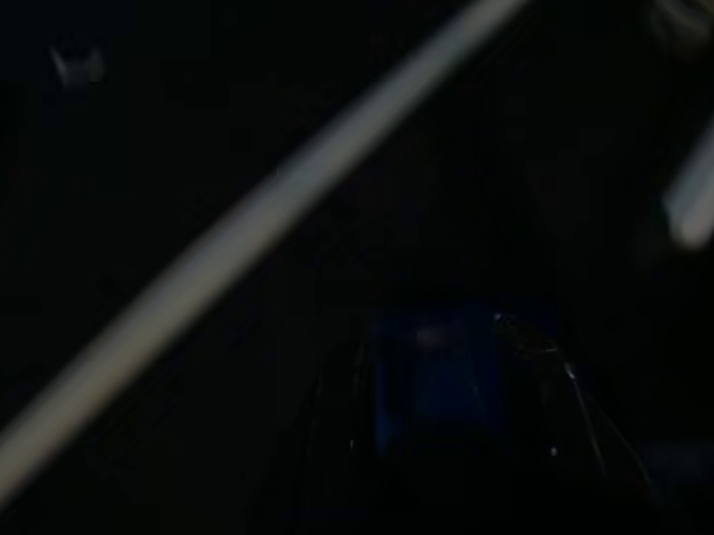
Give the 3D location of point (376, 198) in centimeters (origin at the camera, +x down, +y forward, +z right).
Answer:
(-9.0, 76.6, 2.5)

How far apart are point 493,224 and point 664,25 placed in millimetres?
350

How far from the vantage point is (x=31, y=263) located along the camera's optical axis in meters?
0.773

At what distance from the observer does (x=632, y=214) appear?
0.755 m

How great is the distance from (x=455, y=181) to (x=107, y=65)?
1.592 feet

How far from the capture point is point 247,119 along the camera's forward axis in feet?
2.553

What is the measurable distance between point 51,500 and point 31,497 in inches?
1.03

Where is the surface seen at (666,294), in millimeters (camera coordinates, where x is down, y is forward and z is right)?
(35, 749, 396)

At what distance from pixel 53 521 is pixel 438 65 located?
758 mm

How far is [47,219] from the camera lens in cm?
77.5

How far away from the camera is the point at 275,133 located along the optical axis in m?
0.776

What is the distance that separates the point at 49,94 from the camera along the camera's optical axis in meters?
0.784

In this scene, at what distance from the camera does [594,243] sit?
754 millimetres

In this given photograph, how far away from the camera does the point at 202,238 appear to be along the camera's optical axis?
76.8 centimetres

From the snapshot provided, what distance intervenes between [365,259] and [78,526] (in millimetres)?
485

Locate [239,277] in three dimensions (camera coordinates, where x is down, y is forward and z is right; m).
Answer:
(0.012, 0.764, -0.150)

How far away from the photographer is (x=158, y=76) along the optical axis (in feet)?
2.571

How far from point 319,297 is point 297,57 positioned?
0.320 meters
